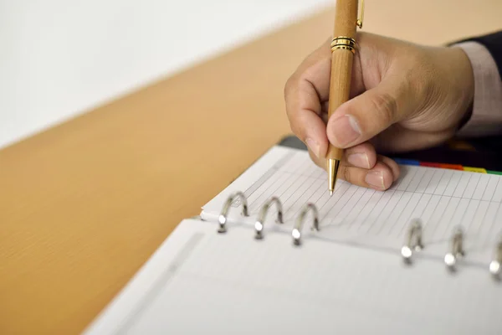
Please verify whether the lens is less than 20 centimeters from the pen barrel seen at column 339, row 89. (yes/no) no
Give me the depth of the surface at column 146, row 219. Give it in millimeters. It's roughly 376 millimeters from the lens.
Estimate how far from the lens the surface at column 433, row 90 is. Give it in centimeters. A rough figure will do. 39 centimeters from the camera.
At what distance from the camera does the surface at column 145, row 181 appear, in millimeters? 415 millimeters.
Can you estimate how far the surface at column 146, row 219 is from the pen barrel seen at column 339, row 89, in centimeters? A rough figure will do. I'd say 12 centimeters.
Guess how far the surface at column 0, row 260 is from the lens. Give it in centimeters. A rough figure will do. The depth is 35 centimeters.
